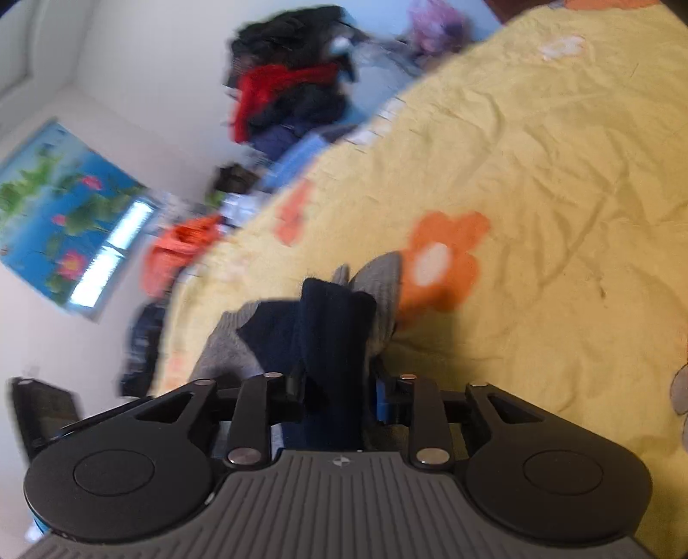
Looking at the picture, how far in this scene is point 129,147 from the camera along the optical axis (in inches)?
85.53

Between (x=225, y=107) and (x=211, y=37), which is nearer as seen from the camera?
(x=211, y=37)

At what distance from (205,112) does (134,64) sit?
85.7 cm

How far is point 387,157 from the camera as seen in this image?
0.35m

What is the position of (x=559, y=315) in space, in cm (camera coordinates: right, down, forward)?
(10.4, 1.3, 12.6)

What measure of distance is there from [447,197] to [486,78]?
185mm

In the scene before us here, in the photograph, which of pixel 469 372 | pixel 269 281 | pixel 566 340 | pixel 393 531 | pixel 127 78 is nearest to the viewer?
pixel 393 531

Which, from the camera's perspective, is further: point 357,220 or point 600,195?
point 357,220

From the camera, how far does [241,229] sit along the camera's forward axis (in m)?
0.71

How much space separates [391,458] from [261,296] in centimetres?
39.1

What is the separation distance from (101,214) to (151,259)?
59.35 inches

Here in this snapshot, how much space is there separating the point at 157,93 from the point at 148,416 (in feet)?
9.62

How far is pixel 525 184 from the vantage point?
0.588ft

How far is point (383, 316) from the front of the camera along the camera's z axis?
141 millimetres

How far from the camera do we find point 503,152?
0.21 meters

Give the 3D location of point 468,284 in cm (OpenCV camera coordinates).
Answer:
(7.7, -0.2, 18.2)

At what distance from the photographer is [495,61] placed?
0.911 feet

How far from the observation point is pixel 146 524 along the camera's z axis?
0.03m

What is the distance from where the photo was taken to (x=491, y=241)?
7.21 inches

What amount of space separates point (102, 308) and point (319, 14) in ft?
7.75

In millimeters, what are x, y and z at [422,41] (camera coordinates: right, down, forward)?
(444, -1329, 1315)

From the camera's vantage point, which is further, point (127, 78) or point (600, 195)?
point (127, 78)

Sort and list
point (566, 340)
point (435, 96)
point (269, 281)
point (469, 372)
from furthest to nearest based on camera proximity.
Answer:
1. point (269, 281)
2. point (435, 96)
3. point (469, 372)
4. point (566, 340)
